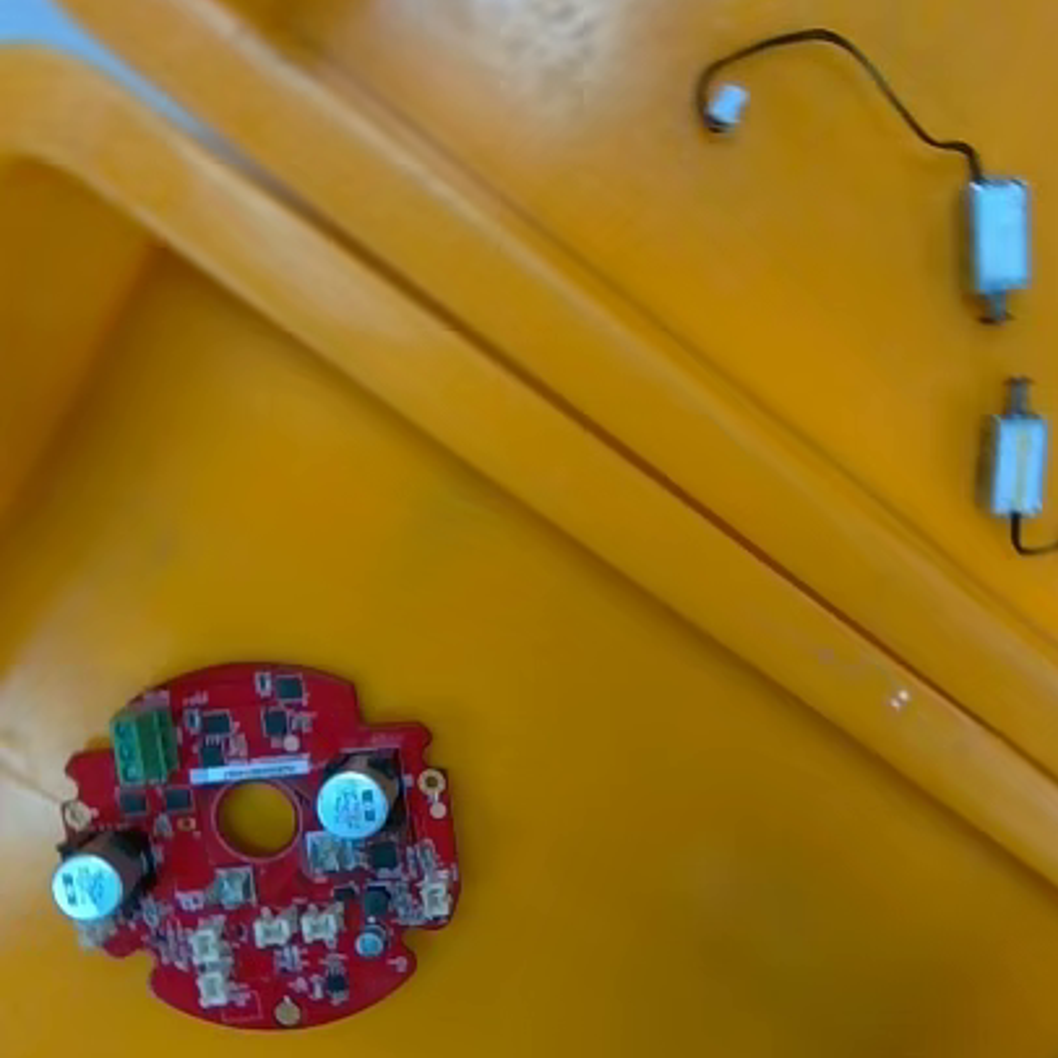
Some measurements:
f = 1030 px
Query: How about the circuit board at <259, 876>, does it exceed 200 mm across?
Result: Nope
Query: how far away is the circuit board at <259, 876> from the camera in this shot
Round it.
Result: 24 cm
